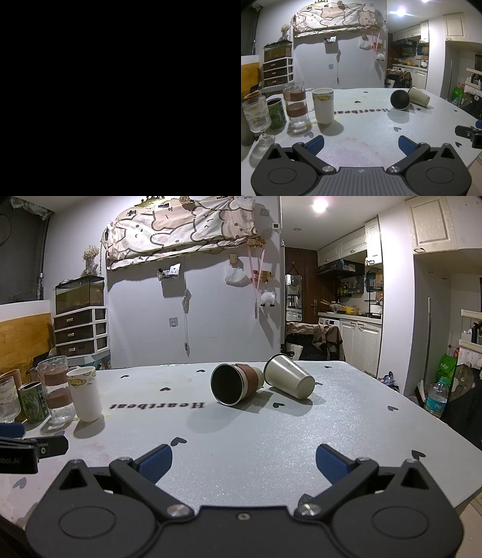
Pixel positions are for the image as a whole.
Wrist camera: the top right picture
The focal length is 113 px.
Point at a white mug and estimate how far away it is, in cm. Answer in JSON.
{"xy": [323, 105], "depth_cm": 30.4}
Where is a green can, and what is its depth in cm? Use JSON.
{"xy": [276, 113], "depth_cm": 28.0}
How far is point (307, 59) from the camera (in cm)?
110.5
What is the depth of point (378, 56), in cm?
121.7
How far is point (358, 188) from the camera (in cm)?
4.6
